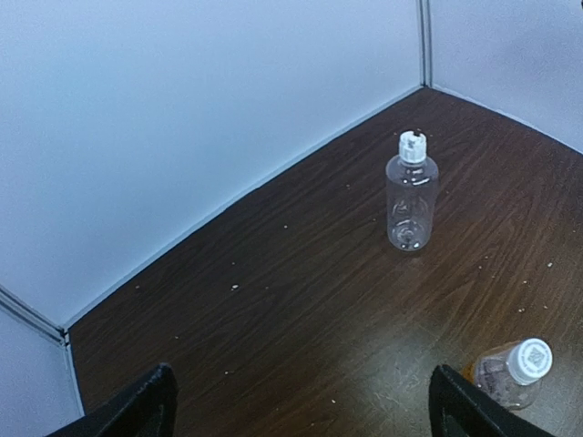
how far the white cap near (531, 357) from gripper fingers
roughly 6.8 inches
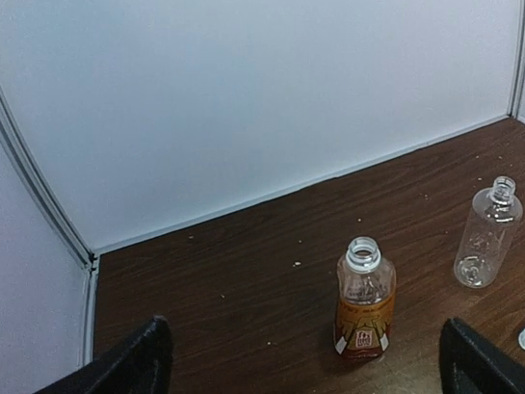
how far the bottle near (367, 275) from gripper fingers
roughly 7.8 inches
